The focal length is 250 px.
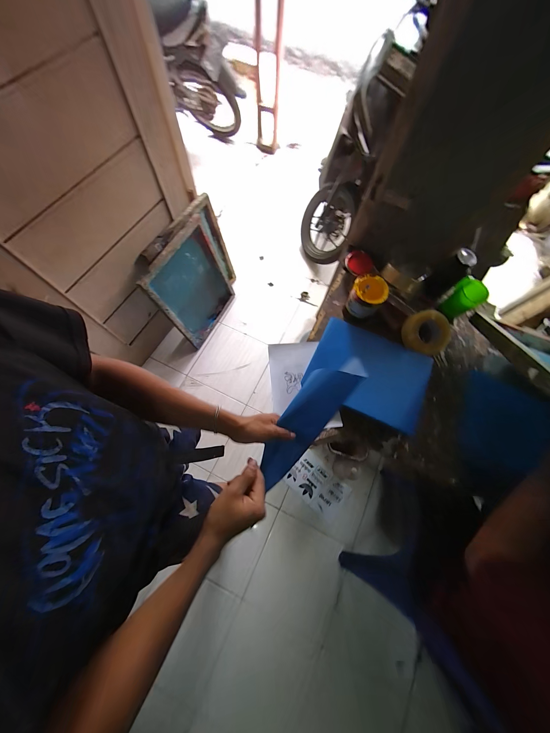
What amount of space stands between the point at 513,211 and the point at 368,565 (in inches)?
66.41

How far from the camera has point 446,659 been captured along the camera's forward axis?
0.894 metres

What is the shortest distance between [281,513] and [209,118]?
117.48 inches

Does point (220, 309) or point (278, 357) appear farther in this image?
point (220, 309)

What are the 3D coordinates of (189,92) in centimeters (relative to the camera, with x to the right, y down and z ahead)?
(-63.1, -202.0, 181.6)

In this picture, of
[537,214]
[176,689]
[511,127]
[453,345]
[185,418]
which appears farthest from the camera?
[537,214]

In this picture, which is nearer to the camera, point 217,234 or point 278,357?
point 278,357

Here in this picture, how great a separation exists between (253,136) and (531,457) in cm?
280.0

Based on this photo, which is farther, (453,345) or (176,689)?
(176,689)

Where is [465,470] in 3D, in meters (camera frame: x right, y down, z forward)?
(0.552, 0.302, 0.712)

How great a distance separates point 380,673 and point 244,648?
0.575 metres

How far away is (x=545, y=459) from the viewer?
606 mm

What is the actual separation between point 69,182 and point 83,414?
2.595 feet

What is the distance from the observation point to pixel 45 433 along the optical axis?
20.7cm

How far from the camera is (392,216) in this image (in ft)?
2.786

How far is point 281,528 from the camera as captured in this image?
47.55 inches

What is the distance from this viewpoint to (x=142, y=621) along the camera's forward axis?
12.04 inches

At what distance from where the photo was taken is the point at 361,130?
122.0 cm

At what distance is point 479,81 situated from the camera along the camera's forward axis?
53.9 cm

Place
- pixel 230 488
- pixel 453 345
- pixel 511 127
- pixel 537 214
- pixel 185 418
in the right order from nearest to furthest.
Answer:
pixel 230 488 → pixel 185 418 → pixel 511 127 → pixel 453 345 → pixel 537 214

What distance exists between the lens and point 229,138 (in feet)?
7.143

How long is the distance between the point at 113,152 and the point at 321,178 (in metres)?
1.357

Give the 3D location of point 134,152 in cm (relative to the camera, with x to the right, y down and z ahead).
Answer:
(-45.5, -69.2, 79.5)
